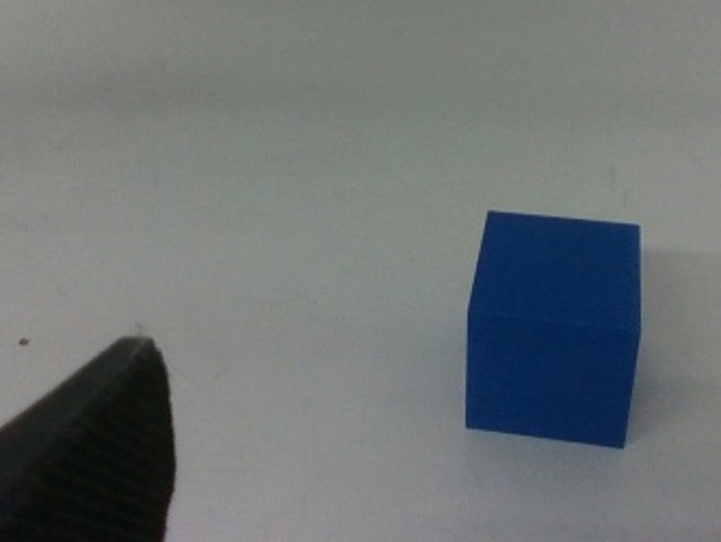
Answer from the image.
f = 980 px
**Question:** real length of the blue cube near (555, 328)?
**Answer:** Around 6.8 cm, longest side.

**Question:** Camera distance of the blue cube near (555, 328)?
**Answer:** It's roughly 27.9 cm from the lens.

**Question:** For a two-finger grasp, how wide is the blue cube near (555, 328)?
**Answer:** I'd estimate 4.8 cm.

